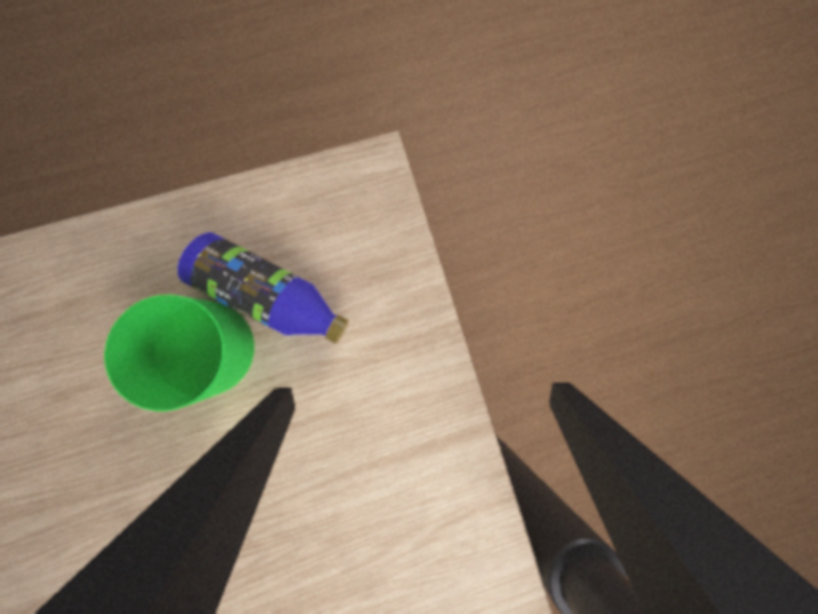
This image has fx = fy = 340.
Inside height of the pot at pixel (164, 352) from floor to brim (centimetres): 6
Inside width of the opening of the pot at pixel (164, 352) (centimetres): 11
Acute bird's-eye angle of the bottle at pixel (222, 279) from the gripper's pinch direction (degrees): 29
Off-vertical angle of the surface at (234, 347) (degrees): 0
